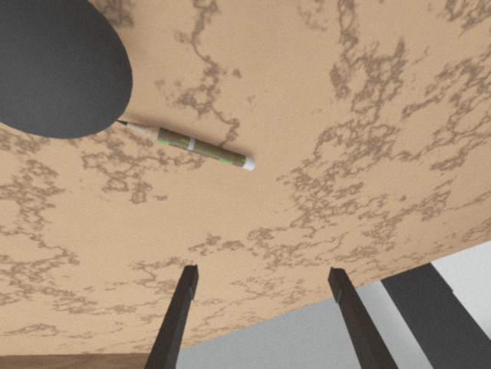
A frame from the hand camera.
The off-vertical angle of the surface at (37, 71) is 67 deg.
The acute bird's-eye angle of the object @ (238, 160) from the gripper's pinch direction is 31 deg.
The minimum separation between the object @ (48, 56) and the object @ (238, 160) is 19 millimetres.
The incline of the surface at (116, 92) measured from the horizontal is 63 deg.
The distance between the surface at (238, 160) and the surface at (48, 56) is 137 millimetres.
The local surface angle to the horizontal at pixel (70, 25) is 62 deg.
